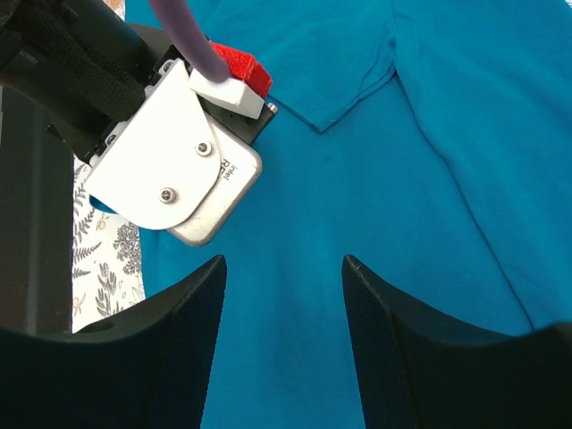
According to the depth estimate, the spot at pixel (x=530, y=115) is 20 cm from the camera.
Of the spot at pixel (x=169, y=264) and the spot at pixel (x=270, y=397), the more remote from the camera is the spot at pixel (x=169, y=264).
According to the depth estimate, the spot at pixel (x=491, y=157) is 20 cm from the camera.
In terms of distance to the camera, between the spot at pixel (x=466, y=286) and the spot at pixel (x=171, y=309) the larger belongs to the spot at pixel (x=466, y=286).
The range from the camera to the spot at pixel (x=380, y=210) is 22 cm.
